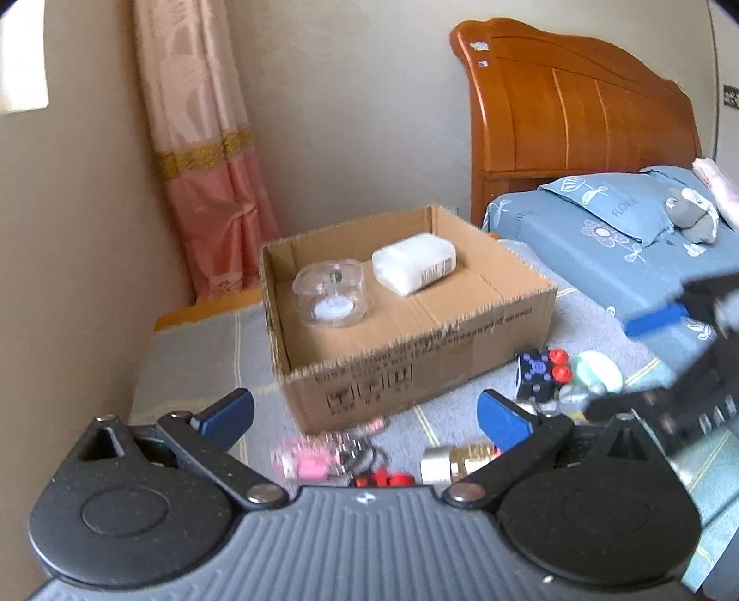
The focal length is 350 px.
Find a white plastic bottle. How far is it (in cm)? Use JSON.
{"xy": [414, 262], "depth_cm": 38.8}
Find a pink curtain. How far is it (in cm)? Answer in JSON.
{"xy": [207, 193], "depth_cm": 67.4}
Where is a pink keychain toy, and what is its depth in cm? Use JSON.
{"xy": [310, 457], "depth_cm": 23.5}
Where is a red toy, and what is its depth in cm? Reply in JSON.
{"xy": [383, 476], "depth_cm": 21.6}
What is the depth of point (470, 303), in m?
0.372
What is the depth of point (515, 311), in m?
0.272
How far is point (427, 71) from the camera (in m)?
0.915
